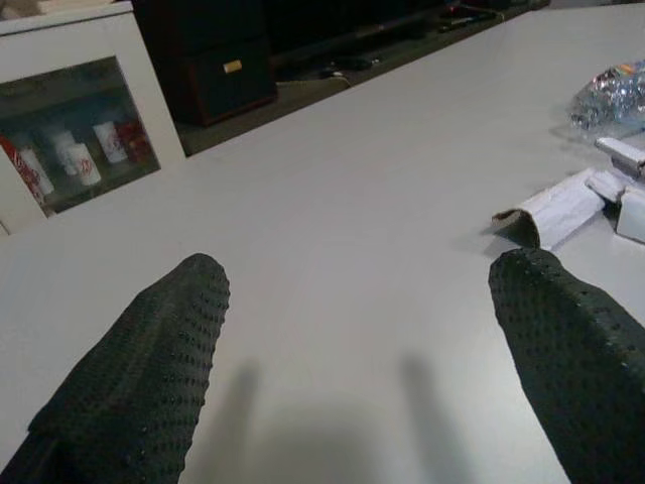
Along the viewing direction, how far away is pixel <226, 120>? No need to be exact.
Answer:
37 in
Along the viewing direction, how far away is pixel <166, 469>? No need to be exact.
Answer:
3 in
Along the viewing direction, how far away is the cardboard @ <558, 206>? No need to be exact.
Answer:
10 in
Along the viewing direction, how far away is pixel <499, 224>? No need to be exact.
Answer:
11 in
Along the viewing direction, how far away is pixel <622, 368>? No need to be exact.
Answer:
2 in
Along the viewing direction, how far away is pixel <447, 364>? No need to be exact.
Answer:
8 in
